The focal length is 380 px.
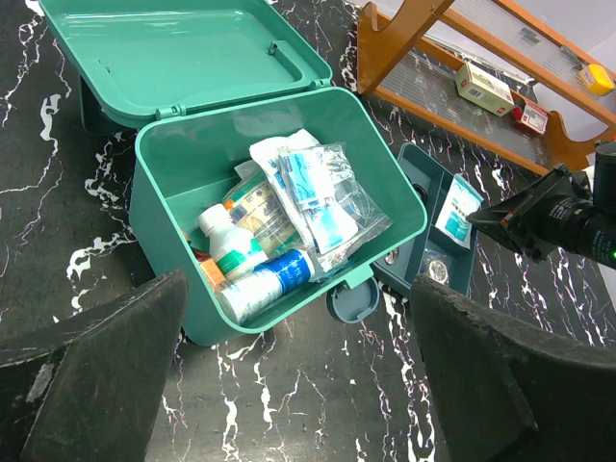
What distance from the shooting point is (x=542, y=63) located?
1.732ft

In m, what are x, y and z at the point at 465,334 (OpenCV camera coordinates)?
(0.043, 0.026, 0.098)

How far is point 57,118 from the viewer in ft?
1.134

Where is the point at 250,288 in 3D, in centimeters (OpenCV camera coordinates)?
(-3.9, 4.2, 29.1)

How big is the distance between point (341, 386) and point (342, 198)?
18.9cm

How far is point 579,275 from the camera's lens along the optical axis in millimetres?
671

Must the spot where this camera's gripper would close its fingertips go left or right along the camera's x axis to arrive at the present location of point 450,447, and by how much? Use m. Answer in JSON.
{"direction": "right", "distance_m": 0.045}

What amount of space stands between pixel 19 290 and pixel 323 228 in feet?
0.820

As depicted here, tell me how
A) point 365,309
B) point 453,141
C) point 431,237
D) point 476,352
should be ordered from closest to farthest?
1. point 476,352
2. point 365,309
3. point 431,237
4. point 453,141

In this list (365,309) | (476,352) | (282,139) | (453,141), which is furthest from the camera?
(453,141)

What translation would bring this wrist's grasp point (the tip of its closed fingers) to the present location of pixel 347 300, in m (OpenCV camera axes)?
(0.038, 0.033, 0.145)

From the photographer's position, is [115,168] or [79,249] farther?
[115,168]

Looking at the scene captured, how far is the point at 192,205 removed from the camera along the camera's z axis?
374 mm

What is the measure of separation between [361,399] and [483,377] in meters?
0.327

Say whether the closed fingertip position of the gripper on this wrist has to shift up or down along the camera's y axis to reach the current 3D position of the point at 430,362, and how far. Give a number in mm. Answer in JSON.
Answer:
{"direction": "down", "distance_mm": 24}

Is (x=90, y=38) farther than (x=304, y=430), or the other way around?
(x=304, y=430)

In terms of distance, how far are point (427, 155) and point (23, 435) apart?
54.6 centimetres

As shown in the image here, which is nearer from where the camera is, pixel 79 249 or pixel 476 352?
pixel 476 352

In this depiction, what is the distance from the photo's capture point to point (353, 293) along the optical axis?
0.981ft

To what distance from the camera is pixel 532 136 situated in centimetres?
76.9

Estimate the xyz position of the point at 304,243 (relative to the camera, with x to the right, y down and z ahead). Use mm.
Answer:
(3, 9, 345)

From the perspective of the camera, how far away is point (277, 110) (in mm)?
325

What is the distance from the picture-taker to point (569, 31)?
0.775m

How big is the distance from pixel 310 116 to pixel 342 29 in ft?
1.042

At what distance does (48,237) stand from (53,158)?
0.245 feet

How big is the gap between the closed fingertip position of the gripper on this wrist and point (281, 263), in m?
0.164

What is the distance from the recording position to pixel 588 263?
27.49 inches
